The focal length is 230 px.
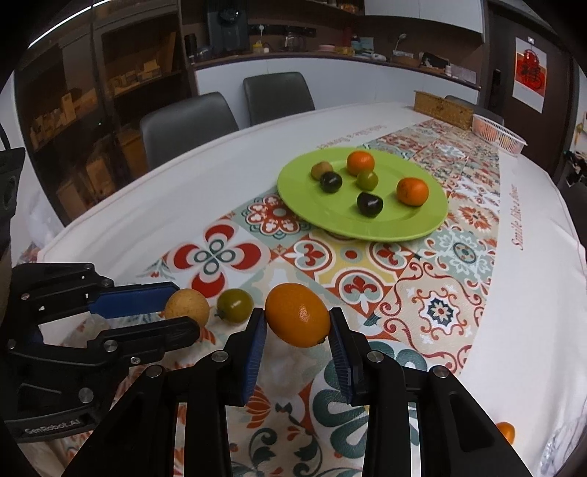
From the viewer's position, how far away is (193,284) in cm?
19.3

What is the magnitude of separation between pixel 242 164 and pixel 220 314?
286 millimetres

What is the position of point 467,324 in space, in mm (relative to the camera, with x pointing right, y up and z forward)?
(146, -62, 146)

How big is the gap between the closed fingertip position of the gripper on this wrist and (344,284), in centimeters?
6.8

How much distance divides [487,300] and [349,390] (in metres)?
0.190

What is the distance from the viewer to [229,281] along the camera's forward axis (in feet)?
0.635

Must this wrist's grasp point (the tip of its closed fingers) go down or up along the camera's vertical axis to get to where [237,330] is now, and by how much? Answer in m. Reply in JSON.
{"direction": "down", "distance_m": 0.023}

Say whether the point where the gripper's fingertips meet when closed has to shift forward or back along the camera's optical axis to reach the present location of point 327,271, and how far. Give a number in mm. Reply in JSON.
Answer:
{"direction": "forward", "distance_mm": 66}

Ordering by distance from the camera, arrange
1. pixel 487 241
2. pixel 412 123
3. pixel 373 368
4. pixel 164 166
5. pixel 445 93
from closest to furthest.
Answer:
pixel 373 368 → pixel 487 241 → pixel 164 166 → pixel 412 123 → pixel 445 93

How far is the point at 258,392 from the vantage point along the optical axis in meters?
0.129

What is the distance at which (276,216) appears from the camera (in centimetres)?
25.1

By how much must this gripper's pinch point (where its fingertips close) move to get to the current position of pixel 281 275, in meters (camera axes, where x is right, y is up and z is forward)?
(-0.015, 0.017, 0.067)

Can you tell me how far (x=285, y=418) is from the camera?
116mm

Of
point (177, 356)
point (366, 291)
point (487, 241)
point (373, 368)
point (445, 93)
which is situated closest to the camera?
point (373, 368)

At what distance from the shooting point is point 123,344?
0.071 meters

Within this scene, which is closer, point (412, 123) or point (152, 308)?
point (152, 308)

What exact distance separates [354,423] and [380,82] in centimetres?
214.1

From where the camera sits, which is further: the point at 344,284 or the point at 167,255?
the point at 167,255

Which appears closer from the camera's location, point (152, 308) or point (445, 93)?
point (152, 308)

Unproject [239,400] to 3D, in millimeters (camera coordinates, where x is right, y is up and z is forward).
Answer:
(-19, -49, 62)

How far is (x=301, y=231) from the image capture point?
23.2cm

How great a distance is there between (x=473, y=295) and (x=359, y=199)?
0.513 feet

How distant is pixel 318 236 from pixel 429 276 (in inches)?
4.57

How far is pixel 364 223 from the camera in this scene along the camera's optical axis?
216mm

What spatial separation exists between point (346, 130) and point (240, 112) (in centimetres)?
68.8

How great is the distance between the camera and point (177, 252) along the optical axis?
0.223 meters

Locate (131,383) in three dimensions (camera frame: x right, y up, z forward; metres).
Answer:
(-0.135, -0.107, 0.124)
